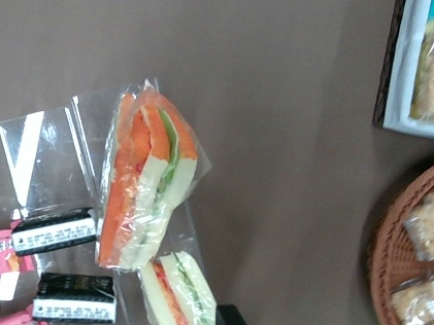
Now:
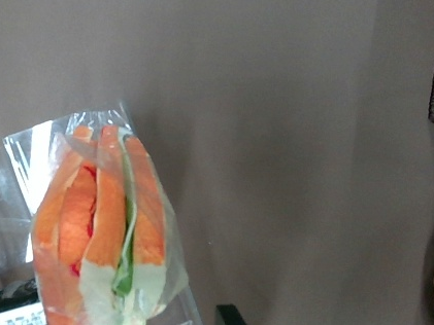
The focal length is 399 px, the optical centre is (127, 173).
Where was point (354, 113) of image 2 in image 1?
[318, 114]
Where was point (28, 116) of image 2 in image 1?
[66, 92]
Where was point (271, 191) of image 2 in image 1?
[250, 169]
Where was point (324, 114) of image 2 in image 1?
[295, 112]
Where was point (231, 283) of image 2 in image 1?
[214, 239]
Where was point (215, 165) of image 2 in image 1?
[209, 144]
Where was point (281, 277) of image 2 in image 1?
[253, 237]
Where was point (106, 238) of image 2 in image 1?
[161, 147]
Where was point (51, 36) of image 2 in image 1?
[89, 30]
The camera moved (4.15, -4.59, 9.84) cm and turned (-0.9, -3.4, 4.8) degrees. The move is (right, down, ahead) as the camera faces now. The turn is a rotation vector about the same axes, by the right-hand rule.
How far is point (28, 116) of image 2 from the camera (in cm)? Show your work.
In image 1: (66, 92)
Lens distortion: small
With the camera's turn undone = (66, 92) rotated by (0.9, 3.4, -4.8) degrees = (83, 90)
Parallax in x = 83 - 28 = 55 px
Pixels from centre = 83 - 127 = -44 px
Depth = (focal length × move right - pixels from centre × move ahead) / parallax = (399 × 4.15 - (-44) × 9.84) / 55 = (1655.85 - (-432.96)) / 55 = 2088.81 / 55 = 38.0 cm
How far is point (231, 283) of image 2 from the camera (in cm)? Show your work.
In image 1: (214, 239)
Lens distortion: small
With the camera's turn undone = (214, 239) rotated by (0.9, 3.4, -4.8) degrees = (244, 225)
Parallax in y = 225 - 283 = -58 px
Pixels from centre = 225 - 173 = 52 px
Depth = (focal length × move down - pixels from centre × move ahead) / parallax = (399 × (-4.59) - 52 × 9.84) / (-58) = (-1831.41 - 511.68) / (-58) = -2343.09 / (-58) = 40.4 cm
